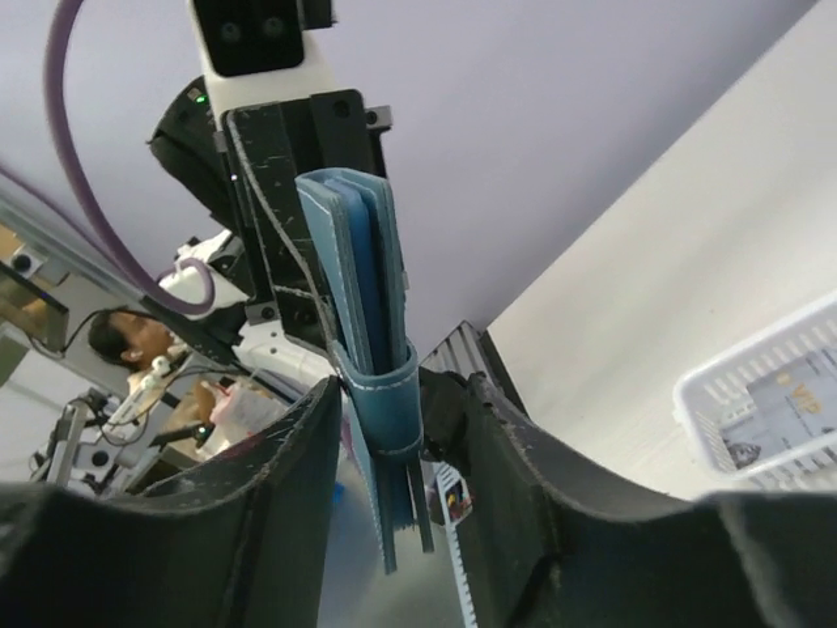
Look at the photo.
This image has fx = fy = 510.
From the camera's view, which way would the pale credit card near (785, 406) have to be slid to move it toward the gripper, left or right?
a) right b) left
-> b
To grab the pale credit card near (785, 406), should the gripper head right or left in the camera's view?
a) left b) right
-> b
